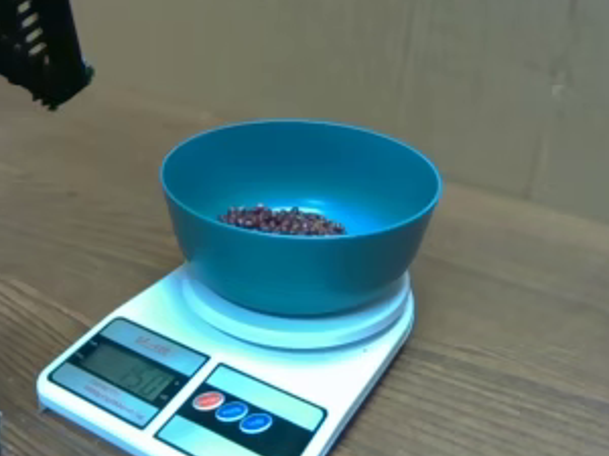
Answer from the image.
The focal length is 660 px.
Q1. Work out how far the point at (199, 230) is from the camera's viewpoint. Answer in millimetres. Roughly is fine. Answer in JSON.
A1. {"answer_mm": 343}

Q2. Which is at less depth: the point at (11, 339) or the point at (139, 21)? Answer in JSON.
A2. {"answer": "point at (11, 339)"}

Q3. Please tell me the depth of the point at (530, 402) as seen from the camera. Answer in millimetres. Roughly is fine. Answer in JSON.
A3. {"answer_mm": 381}

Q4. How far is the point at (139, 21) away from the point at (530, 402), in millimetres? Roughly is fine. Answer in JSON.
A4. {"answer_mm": 647}

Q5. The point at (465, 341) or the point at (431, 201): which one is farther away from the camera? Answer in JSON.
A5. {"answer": "point at (465, 341)"}

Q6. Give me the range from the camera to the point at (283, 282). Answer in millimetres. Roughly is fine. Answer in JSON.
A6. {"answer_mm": 344}

